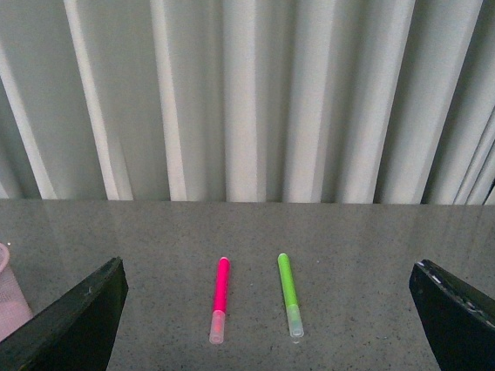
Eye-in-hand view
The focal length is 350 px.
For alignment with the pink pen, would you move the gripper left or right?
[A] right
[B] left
[B] left

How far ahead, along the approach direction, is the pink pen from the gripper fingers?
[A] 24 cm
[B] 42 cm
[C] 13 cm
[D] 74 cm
[A] 24 cm

